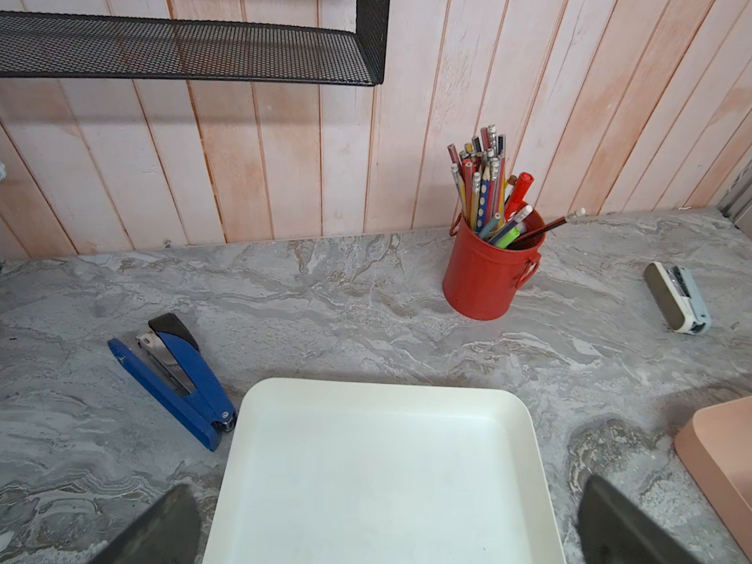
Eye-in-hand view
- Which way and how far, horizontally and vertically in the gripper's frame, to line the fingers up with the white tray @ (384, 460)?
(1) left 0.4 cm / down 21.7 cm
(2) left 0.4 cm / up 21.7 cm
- (1) left 0.4 cm / down 21.7 cm
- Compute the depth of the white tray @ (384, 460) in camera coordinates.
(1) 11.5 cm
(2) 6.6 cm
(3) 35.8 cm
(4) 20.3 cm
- (3) 35.8 cm
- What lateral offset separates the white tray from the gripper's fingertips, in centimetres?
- Left 0.4 cm
